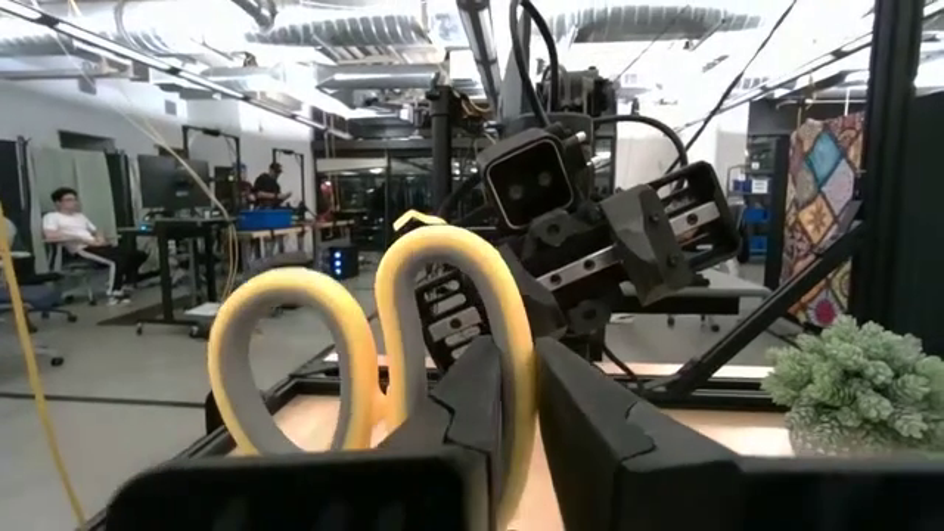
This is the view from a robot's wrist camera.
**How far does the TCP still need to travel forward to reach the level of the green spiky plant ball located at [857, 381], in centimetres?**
~25.4 cm

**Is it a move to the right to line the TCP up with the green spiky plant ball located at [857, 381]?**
Yes

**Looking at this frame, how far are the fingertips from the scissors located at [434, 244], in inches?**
~1.3 in

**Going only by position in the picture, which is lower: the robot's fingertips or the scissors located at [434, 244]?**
The robot's fingertips

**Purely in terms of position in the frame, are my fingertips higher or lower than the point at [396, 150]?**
Lower

